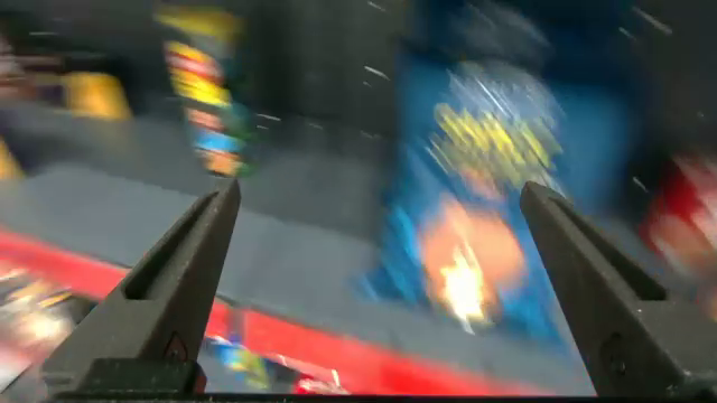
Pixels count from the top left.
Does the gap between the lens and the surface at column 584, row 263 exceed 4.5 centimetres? Yes.
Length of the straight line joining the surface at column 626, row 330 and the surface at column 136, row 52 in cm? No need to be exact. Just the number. 67
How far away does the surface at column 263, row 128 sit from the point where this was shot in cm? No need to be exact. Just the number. 60
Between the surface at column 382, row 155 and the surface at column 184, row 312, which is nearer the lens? surface at column 184, row 312
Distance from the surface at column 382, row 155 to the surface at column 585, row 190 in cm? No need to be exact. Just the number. 29
